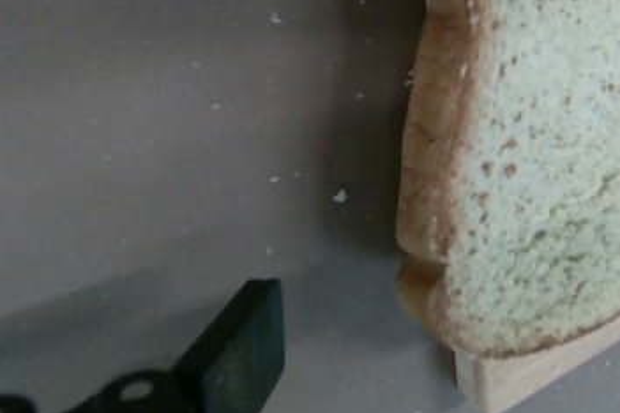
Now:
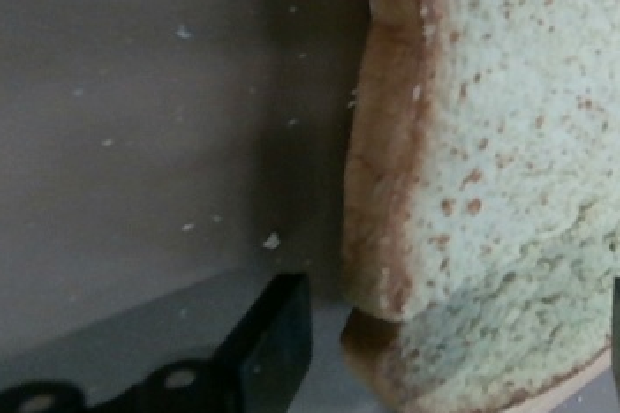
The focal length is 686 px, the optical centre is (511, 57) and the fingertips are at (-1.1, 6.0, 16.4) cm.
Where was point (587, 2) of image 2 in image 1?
out of view
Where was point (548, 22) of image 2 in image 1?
[575, 14]
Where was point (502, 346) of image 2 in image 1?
[533, 295]
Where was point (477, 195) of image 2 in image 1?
[513, 160]
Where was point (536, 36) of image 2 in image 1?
[564, 26]
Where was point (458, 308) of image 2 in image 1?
[495, 257]
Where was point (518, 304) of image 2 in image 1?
[547, 259]
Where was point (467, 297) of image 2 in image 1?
[503, 248]
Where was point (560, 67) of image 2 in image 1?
[586, 54]
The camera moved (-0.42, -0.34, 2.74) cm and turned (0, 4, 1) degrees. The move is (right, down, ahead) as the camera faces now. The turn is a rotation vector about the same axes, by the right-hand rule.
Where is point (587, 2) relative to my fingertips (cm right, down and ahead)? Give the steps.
Same point in image 1: out of view, so can't triangulate
Estimated depth ≈ 16.0 cm
Right of the camera = (x - centre x) × depth / focal length = (587 - 511) × 16.0 / 686 = 1.8 cm
Down from the camera = (y - centre y) × depth / focal length = (2 - 57) × 16.0 / 686 = -1.3 cm
From the fingertips = (right, down, depth) - fingertips = (1.8, -1.3, 16.0) - (-1.1, 6.0, 16.4) = (2.9, -7.3, -0.4) cm
Between the fingers? no
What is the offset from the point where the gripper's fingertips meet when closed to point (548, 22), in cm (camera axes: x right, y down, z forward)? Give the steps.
Same point in image 1: (575, 14)
Lens distortion: small
With the camera's turn undone = (575, 14) rotated by (0, -4, -1) degrees = (526, 13)
Parallax in x = 526 - 548 = -22 px
Pixels from centre = 526 - 511 = 15 px
Depth = (focal length × move right - pixels from centre × move ahead) / parallax = (686 × (-0.42) - 15 × 2.74) / (-22) = (-288.12 - 41.1) / (-22) = -329.22 / (-22) = 15.0 cm
Right of the camera = (x - centre x) × depth / focal length = (548 - 511) × 15.0 / 686 = 0.8 cm
Down from the camera = (y - centre y) × depth / focal length = (22 - 57) × 15.0 / 686 = -0.8 cm
From the fingertips = (right, down, depth) - fingertips = (0.8, -0.8, 15.0) - (-1.1, 6.0, 16.4) = (1.9, -6.8, -1.4) cm
Between the fingers? no
